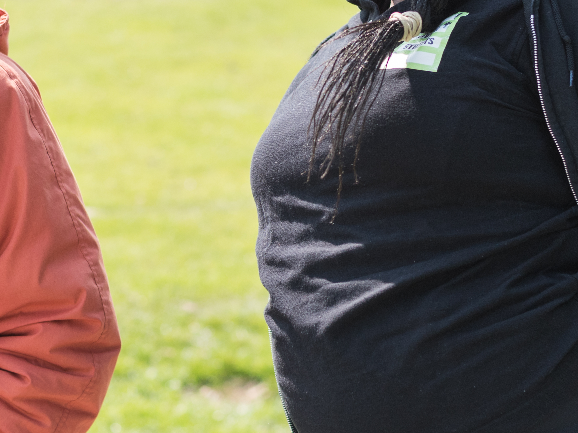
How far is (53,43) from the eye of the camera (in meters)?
13.1

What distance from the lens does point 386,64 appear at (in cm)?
227

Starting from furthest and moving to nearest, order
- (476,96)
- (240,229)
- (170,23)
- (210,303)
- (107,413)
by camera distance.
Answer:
(170,23) → (240,229) → (210,303) → (107,413) → (476,96)

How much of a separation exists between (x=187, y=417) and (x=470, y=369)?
147 inches

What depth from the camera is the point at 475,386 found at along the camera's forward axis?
7.27 feet

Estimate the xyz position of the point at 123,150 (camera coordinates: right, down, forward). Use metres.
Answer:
(-1.36, -0.54, 9.84)

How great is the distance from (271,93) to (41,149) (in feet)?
31.3

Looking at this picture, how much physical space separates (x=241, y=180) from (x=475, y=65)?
287 inches

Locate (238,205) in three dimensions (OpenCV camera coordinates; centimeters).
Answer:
(-38, -8, 892)

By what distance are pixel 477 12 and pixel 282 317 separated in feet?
2.33

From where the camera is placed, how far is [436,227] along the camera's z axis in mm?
2223

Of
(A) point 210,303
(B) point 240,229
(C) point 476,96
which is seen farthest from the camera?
(B) point 240,229

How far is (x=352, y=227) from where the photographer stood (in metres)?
2.30

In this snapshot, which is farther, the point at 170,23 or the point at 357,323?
the point at 170,23

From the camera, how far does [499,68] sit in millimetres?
2192

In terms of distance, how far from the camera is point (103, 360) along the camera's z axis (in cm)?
247

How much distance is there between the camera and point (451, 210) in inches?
87.6

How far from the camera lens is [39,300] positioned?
7.69ft

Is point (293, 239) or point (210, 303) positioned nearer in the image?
point (293, 239)

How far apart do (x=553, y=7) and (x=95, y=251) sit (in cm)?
101

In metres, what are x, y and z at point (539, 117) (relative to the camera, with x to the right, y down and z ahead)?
(0.44, -0.18, 2.20)

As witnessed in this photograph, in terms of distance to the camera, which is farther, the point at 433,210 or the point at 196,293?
the point at 196,293

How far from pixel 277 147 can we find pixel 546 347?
64cm
